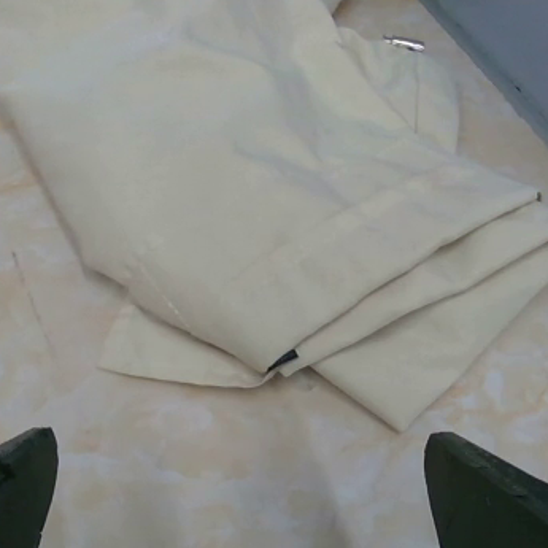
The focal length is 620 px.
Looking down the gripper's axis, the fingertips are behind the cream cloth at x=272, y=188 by 5.4 in.
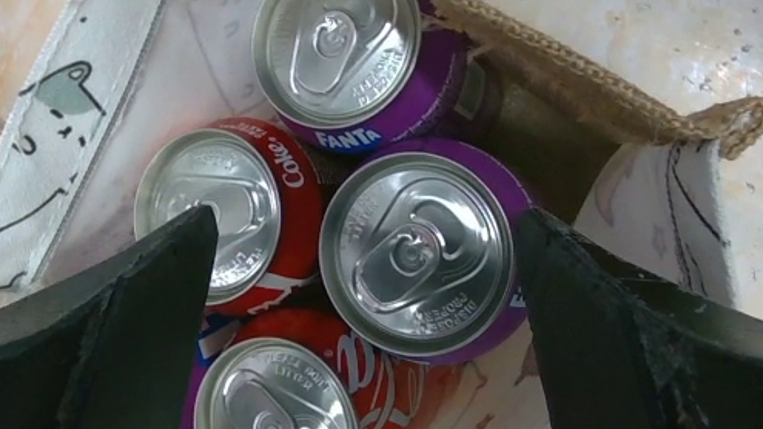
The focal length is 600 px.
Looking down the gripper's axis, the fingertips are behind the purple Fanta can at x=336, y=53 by 2.0 in.
